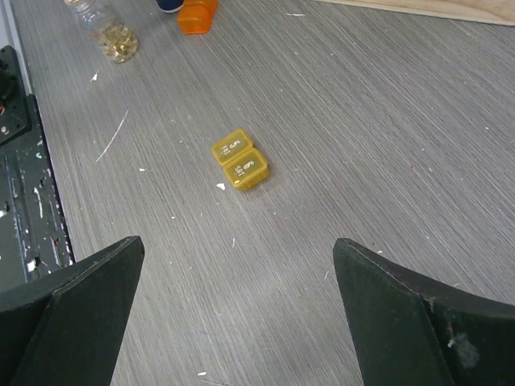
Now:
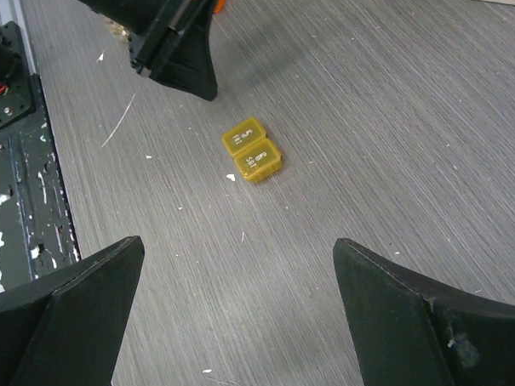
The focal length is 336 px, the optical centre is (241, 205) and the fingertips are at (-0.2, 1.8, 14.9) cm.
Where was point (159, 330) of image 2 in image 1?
[154, 336]
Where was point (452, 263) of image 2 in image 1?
[431, 259]
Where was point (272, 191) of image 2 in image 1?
[261, 197]
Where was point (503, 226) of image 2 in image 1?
[476, 223]
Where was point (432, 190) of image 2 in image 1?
[410, 191]
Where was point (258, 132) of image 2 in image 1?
[245, 142]
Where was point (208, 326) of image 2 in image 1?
[202, 329]
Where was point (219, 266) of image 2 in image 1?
[211, 271]
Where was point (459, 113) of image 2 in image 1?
[431, 120]
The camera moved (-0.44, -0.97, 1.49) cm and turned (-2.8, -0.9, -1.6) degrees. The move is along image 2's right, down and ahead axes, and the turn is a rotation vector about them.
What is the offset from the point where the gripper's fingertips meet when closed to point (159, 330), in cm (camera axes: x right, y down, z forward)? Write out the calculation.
Match in image 1: (154, 336)
Lens distortion: small
Corrected for the turn = (154, 336) rotated by (2.8, 0.9, 1.6) degrees = (158, 315)
Shift in y = 315 − 330 = -15 px
Pixels from centre = 315 − 205 = 110 px
Depth = (focal length × move down − pixels from centre × move ahead) / shift = (336 × (-0.97) − 110 × 1.49) / (-15) = (-325.92 − 163.9) / (-15) = -489.82 / (-15) = 32.7 cm
Right of the camera = (x − centre x) × depth / focal length = (159 − 241) × 32.7 / 336 = -8.0 cm
Down from the camera = (y − centre y) × depth / focal length = (330 − 205) × 32.7 / 336 = 12.2 cm
Offset = (right, down, depth) − fingertips = (-8.0, 12.2, 32.7) − (-0.2, 1.8, 14.9) = (-7.8, 10.4, 17.8) cm
Between the fingers? no
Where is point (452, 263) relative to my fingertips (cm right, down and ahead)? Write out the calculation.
Match in image 1: (431, 259)
Lens distortion: small
Corrected for the turn = (431, 259) rotated by (2.8, 0.9, 1.6) degrees = (435, 248)
Shift in x = 435 − 452 = -17 px
Pixels from centre = 435 − 241 = 194 px
Depth = (focal length × move right − pixels from centre × move ahead) / shift = (336 × (-0.44) − 194 × 1.49) / (-17) = (-147.84 − 289.06) / (-17) = -436.9 / (-17) = 25.7 cm
Right of the camera ≈ 16.4 cm
Down from the camera ≈ 4.6 cm
Offset = (right, down, depth) − fingertips = (16.4, 4.6, 25.7) − (-0.2, 1.8, 14.9) = (16.6, 2.8, 10.8) cm
Between the fingers? no
